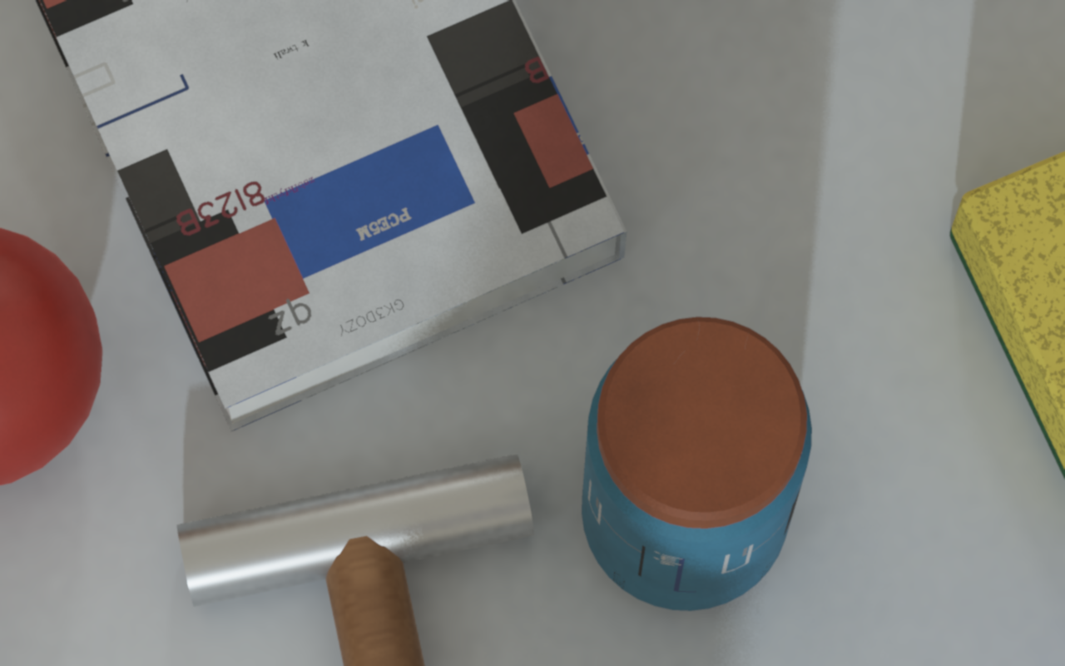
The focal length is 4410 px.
**Question:** Distance from the spot at pixel x=202, y=16 to the jar located at x=694, y=463?
**Answer:** 0.25 m

**Question:** i need the depth for the spot at pixel x=854, y=410
**Answer:** 1.42 m

**Question:** For this image, determine the depth of the jar located at x=694, y=463.
**Answer:** 1.28 m

